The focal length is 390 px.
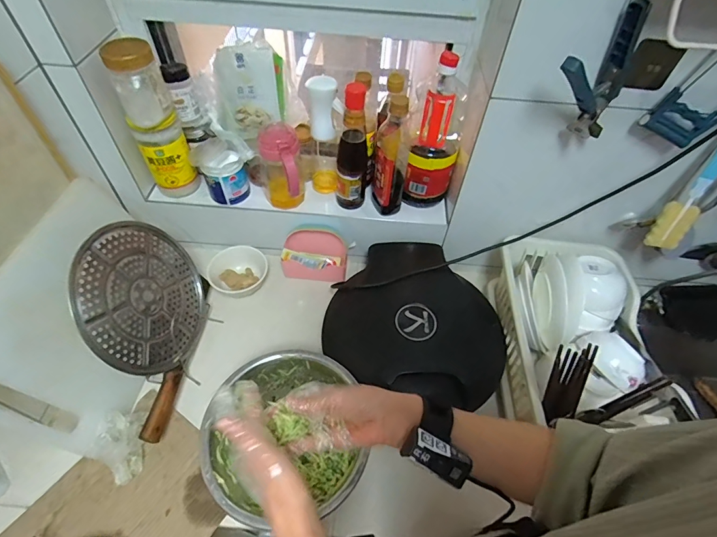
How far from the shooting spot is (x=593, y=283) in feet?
2.309

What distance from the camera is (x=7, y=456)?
0.640 m

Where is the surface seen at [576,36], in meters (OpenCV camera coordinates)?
(0.319, -0.339, 0.568)

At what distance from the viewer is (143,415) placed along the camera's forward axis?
0.657m

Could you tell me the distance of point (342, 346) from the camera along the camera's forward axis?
2.354 ft

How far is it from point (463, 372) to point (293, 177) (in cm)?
46.2

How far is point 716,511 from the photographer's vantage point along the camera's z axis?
238 millimetres

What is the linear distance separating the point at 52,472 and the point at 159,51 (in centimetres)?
79.5

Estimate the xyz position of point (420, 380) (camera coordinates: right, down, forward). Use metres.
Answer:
(0.101, 0.183, 0.634)

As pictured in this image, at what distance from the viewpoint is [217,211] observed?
0.835 metres

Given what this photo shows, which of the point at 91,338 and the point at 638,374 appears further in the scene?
the point at 638,374

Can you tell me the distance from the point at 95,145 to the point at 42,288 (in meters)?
0.290

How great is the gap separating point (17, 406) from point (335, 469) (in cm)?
52.1

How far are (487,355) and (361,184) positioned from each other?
409mm

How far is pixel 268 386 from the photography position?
70.3cm

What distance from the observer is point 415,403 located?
447mm

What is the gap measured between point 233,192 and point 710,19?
2.568 feet

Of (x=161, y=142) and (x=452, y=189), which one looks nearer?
(x=161, y=142)

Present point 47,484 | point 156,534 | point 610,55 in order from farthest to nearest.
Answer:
point 47,484 > point 156,534 > point 610,55

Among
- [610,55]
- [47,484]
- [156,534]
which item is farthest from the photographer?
[47,484]

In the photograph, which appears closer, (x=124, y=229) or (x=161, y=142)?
(x=124, y=229)

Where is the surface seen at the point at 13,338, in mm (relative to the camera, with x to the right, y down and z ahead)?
(-488, 100, 550)

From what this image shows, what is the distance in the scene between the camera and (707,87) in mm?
536
